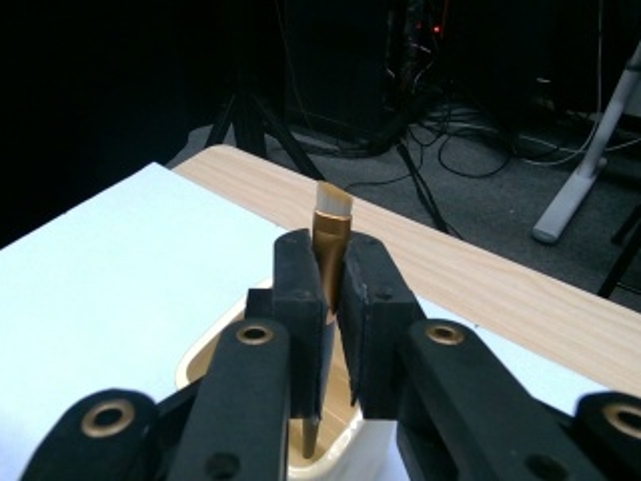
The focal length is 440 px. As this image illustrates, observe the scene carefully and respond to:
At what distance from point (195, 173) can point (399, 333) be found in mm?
498

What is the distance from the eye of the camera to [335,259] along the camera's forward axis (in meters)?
0.10

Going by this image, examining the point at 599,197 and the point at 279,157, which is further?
the point at 279,157

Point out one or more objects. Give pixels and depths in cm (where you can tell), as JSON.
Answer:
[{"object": "cup", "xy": [205, 363]}, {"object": "thin brush", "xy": [327, 239], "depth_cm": 10.2}]

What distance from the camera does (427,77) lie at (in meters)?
1.84

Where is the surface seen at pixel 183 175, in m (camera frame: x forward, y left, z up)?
(0.534, 0.172, 0.081)

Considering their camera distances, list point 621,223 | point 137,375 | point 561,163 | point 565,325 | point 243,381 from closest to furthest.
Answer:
1. point 243,381
2. point 137,375
3. point 565,325
4. point 621,223
5. point 561,163

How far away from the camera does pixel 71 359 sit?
1.047ft

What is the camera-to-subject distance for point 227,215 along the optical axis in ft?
1.46

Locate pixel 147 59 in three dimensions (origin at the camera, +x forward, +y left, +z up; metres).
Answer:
(1.062, 0.437, 0.457)

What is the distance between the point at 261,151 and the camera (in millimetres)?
1599

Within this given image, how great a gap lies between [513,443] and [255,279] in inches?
13.23

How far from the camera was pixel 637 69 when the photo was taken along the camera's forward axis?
1.24 m

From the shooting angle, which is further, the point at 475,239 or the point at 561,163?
the point at 561,163

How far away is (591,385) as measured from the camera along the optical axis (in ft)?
0.97

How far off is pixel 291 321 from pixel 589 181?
1647mm

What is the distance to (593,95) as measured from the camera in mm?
1623

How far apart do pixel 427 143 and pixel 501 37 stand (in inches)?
17.31
